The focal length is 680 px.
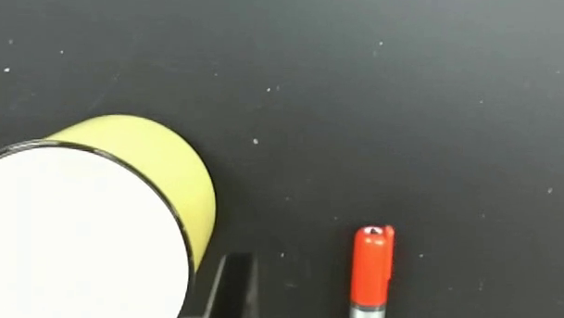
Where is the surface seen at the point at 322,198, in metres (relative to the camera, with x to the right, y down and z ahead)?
(0.020, 0.020, 0.336)

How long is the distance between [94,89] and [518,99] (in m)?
0.201

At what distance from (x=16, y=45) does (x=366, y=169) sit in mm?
175

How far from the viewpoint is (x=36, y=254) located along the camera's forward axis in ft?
0.852

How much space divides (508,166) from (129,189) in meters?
0.182

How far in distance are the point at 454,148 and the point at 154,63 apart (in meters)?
0.148

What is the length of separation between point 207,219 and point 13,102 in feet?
0.364

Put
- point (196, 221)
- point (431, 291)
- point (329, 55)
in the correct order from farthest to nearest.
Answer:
point (431, 291), point (329, 55), point (196, 221)

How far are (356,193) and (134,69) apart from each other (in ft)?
0.398

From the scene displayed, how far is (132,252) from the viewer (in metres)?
0.257

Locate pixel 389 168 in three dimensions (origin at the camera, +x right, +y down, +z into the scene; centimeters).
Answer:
(5.3, 0.5, 33.0)

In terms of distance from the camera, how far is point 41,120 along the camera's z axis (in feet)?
1.109

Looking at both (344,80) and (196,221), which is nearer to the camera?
(196,221)

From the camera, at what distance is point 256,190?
0.338m

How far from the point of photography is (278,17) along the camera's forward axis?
31.7 cm

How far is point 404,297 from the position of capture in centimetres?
34.6

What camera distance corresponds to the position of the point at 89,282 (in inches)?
10.29

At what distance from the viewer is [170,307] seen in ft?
0.858

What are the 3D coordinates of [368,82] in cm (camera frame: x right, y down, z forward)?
(4.1, -3.5, 32.1)

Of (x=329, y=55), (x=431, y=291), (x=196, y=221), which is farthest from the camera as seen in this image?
(x=431, y=291)

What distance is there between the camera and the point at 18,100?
33.6 cm

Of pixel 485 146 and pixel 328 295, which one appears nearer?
pixel 485 146
